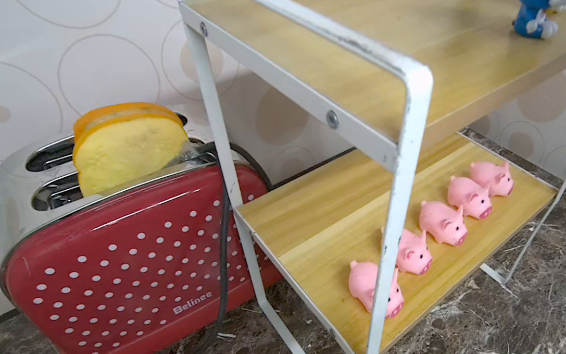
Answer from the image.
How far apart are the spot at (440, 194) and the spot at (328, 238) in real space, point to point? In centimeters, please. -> 13.3 centimeters.
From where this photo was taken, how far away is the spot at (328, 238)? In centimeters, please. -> 32.5 centimeters.
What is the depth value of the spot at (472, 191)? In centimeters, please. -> 31.5 centimeters.
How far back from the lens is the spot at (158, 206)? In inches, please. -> 13.8 inches.
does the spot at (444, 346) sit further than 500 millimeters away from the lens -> No.
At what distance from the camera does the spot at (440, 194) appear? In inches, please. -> 13.8 inches.
